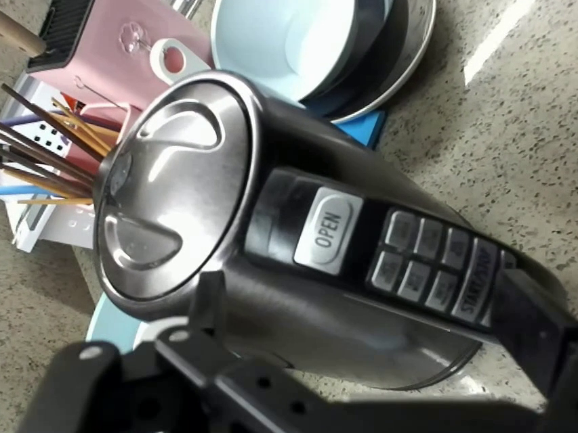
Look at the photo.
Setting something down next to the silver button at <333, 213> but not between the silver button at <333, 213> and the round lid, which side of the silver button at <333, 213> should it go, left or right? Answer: Right.
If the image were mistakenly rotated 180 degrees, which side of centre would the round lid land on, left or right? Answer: Right.
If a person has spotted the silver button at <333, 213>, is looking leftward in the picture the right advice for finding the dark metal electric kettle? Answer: Yes.
